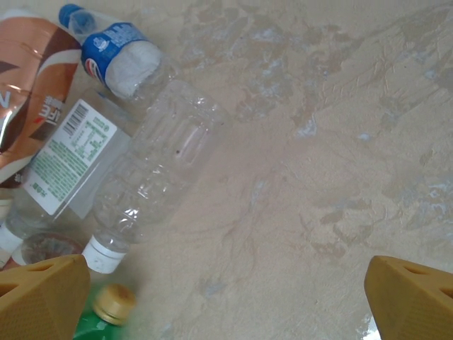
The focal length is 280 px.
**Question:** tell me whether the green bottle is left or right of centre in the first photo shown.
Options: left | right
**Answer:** left

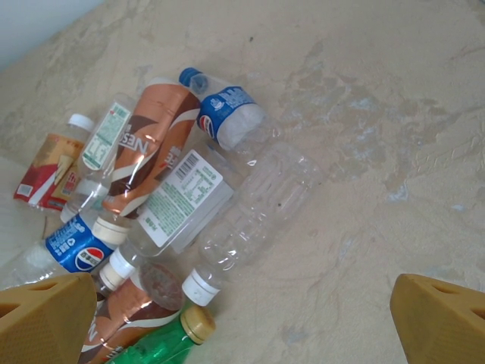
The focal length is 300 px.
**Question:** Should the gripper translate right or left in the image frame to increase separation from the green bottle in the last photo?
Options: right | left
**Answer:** right

